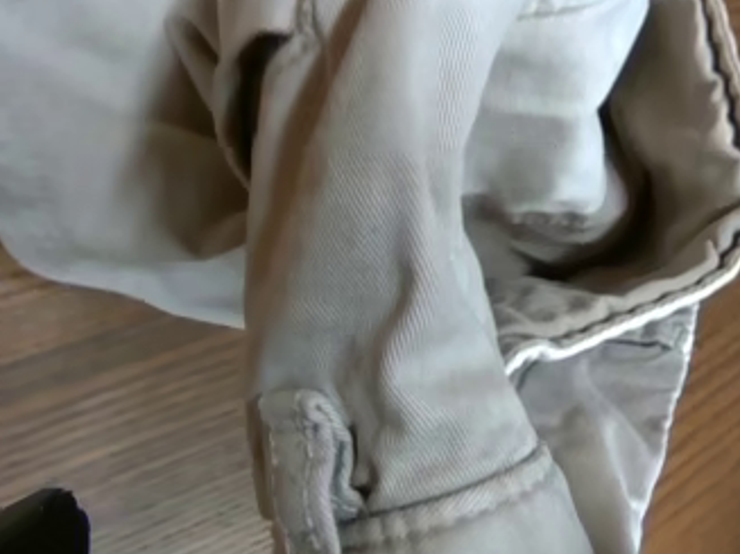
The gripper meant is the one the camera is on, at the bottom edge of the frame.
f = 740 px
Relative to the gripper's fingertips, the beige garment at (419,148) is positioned 0.00 m left, 0.04 m up and 0.02 m forward.
